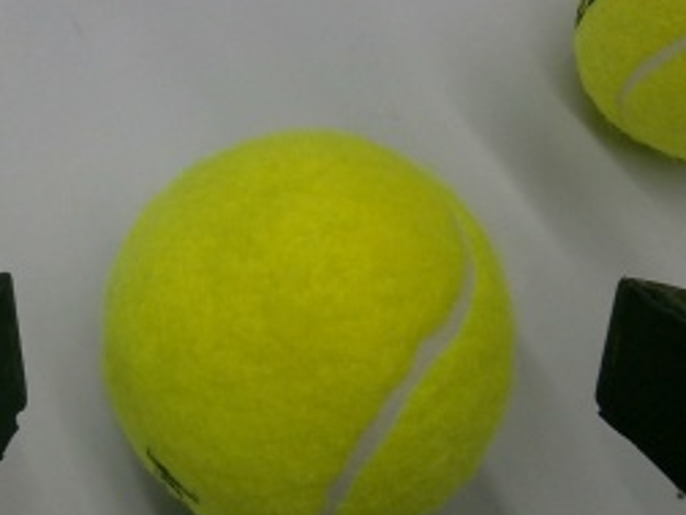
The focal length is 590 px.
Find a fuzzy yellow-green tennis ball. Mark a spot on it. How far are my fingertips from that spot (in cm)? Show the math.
Where the fingertips would meet: at (304, 292), depth: about 11.2 cm
Fuzzy yellow-green tennis ball: at (308, 311), depth: about 6.9 cm
Ahead = object depth - fingertip depth = 6.9 - 11.2 = -4.3 cm
Right of the fingertips: about -0.3 cm
Down from the fingertips: about 0.0 cm
Total distance = sqrt(ahead^2 + right^2 + down^2) = sqrt((-4.3)^2 + (-0.3)^2 + 0.0^2) = 4.3 cm
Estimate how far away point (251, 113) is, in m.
0.15
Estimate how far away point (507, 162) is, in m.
0.15
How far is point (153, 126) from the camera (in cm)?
15.3
